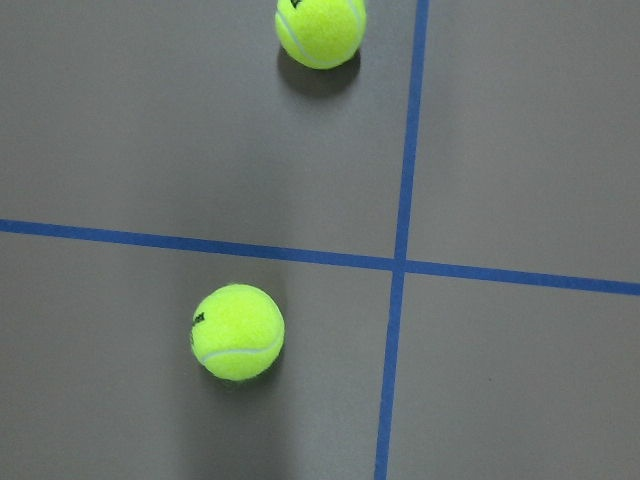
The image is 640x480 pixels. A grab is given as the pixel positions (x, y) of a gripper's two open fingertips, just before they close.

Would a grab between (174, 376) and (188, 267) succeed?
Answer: No

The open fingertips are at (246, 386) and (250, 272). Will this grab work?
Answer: Yes

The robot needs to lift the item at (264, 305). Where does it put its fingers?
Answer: [[198, 285], [281, 373]]

